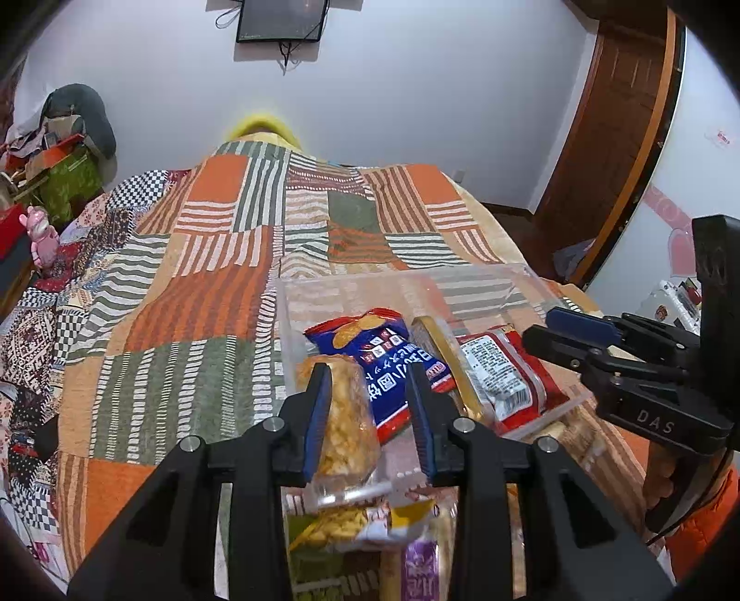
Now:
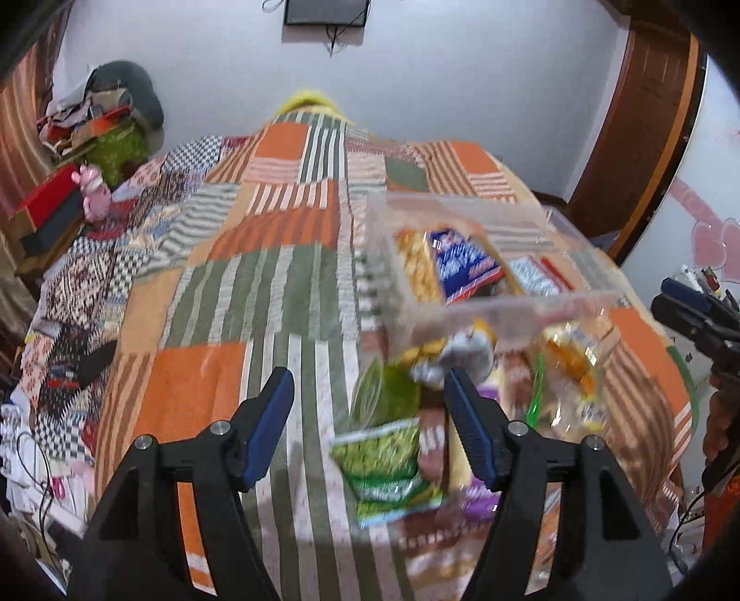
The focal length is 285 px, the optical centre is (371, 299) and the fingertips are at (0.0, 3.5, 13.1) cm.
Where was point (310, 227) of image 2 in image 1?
[228, 305]
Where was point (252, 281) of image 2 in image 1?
[163, 387]
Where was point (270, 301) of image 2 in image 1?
[180, 418]
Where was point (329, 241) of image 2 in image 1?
[247, 327]
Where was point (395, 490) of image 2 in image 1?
out of view
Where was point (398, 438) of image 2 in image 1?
[319, 596]
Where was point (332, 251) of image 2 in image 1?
[250, 340]
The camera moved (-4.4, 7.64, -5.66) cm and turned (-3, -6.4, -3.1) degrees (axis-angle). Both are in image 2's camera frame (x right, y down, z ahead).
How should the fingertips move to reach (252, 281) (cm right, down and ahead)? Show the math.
Match in image 1: (163, 387)
Lens distortion: too large to triangulate
Depth by eye: about 27.4 cm
Right of the camera: about -12.2 cm
Down from the camera: about -1.8 cm
Offset = (right, down, depth) - fingertips = (-12.2, -1.8, 27.4) - (0.0, 3.5, 13.1) = (-12.2, -5.3, 14.3) cm
Between the fingers? no
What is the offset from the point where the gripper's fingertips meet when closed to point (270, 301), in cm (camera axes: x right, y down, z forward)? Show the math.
Match in image 1: (180, 418)
Lens distortion: too large to triangulate
Depth by eye: about 25.2 cm
Right of the camera: about -9.3 cm
Down from the camera: about 0.2 cm
Offset = (right, down, depth) - fingertips = (-9.3, 0.2, 25.2) - (0.0, 3.5, 13.1) = (-9.3, -3.3, 12.1) cm
Between the fingers? no
